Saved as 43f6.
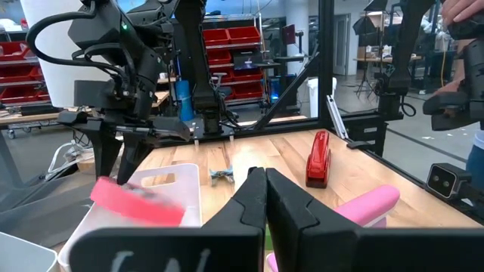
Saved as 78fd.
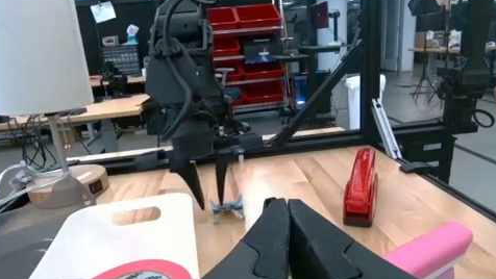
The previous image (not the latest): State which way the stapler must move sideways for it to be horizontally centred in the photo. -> left
